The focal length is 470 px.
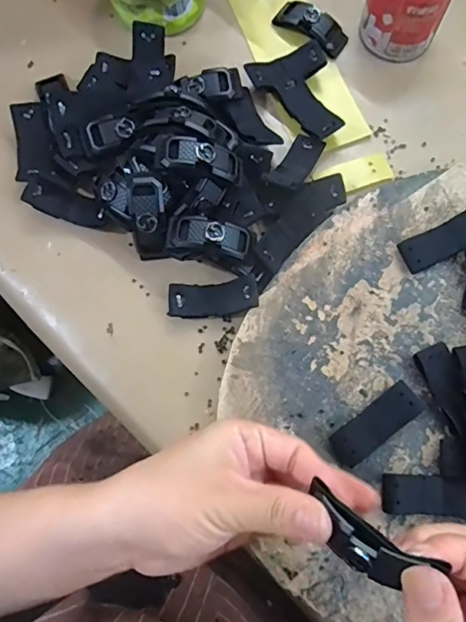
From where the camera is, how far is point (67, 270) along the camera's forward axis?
0.369 metres

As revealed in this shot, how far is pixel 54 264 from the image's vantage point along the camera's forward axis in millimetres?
371

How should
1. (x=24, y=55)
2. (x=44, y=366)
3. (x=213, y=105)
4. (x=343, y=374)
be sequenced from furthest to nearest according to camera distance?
(x=44, y=366), (x=24, y=55), (x=213, y=105), (x=343, y=374)

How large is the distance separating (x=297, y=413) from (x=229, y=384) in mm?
51

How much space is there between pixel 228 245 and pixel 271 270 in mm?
38

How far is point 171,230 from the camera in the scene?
34.5 centimetres

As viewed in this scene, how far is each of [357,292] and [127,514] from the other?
219 mm

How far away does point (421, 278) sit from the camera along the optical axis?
34.7cm

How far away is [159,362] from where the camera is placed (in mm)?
349

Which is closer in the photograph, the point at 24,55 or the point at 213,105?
the point at 213,105

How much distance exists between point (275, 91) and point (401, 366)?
24.5 centimetres

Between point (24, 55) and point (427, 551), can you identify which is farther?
point (24, 55)

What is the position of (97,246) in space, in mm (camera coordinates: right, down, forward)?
(-106, -49, 376)

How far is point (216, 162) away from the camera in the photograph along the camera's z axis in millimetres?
338

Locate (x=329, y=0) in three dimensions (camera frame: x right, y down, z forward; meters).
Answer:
(0.090, -0.285, 0.444)

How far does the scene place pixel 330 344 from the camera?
0.336 meters

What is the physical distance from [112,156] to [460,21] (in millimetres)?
337

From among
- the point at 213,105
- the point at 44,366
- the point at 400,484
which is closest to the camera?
the point at 400,484

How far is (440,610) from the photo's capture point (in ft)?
0.571

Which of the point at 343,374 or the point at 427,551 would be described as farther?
the point at 343,374

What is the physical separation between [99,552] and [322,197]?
0.929ft

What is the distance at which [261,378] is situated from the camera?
1.082ft

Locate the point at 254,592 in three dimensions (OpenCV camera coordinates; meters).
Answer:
(0.017, 0.216, 0.350)
